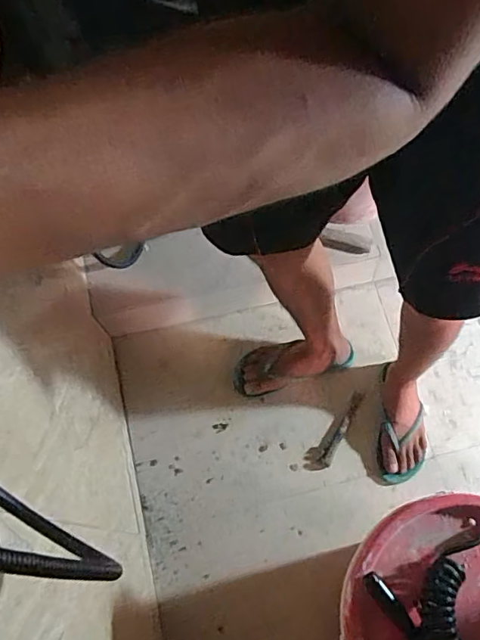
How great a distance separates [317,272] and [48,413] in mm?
430

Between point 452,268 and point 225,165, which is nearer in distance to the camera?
point 225,165

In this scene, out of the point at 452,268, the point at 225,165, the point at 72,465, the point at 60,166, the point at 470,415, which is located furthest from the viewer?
the point at 470,415

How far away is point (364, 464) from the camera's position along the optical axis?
1.015 metres

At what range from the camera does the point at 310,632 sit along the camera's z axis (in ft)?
2.969

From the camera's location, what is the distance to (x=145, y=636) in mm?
885

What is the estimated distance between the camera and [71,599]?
61.6cm

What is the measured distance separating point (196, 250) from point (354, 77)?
96.4cm

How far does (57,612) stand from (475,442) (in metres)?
0.825

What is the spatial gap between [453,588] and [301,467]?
1.567ft

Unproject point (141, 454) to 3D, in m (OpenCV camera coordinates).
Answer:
(-0.190, 0.272, 1.057)

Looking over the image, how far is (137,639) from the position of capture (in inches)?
34.38

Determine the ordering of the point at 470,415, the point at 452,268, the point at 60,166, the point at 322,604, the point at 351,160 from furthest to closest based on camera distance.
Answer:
the point at 470,415 > the point at 322,604 > the point at 452,268 > the point at 351,160 > the point at 60,166

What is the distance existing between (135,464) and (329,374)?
429 millimetres

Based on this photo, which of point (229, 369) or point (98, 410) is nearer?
point (98, 410)

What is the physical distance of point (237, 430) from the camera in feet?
3.495

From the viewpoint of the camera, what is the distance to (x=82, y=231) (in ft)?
0.597

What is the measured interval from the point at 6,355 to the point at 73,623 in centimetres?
32.1

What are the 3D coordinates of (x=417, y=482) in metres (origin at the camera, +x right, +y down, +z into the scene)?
(0.357, 0.328, 0.985)

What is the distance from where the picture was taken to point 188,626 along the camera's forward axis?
2.981ft

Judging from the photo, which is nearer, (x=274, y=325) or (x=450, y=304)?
(x=450, y=304)

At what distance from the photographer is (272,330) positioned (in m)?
1.157

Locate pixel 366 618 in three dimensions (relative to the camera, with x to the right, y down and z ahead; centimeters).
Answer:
(14.9, 35.6, 57.3)
